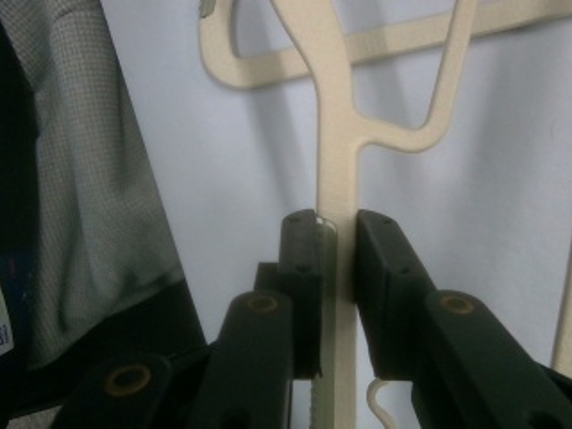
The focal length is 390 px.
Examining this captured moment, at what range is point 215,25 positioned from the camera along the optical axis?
0.504 ft

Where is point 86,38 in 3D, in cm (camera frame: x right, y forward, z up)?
(-9.9, 19.6, 8.8)

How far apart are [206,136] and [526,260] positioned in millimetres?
141

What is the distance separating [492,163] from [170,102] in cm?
13.3

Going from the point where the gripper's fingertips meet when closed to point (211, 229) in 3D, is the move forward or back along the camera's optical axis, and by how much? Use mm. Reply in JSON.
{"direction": "forward", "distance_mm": 49}

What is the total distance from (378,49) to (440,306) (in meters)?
0.118

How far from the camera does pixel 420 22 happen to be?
150 millimetres

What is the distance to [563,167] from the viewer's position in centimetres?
15.3

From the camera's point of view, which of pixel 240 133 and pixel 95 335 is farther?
pixel 95 335

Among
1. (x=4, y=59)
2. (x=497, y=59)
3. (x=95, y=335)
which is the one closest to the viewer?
(x=497, y=59)

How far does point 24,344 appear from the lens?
22.5cm

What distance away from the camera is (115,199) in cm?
21.5

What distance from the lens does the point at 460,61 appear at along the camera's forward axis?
0.472 feet

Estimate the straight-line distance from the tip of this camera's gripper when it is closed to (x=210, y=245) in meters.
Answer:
0.067

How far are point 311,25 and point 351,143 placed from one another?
3.0cm

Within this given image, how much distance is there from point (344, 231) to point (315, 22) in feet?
0.167

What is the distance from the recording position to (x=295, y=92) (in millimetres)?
156

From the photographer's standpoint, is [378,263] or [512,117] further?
[512,117]

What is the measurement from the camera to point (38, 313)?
0.781 feet

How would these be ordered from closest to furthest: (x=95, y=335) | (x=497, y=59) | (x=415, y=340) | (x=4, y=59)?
(x=415, y=340) < (x=497, y=59) < (x=4, y=59) < (x=95, y=335)

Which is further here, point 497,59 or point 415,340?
point 497,59

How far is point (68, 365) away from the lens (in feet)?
0.935

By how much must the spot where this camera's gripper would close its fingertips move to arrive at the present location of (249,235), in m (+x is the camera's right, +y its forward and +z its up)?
(-0.028, 0.049, -0.002)

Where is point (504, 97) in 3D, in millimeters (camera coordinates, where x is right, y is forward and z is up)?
(88, 152, 47)

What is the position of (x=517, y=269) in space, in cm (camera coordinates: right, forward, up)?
(9.6, 15.7, -2.3)

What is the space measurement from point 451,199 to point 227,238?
0.305 feet

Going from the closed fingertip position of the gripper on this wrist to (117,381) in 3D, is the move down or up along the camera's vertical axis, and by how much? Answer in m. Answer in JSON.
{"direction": "down", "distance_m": 0.017}
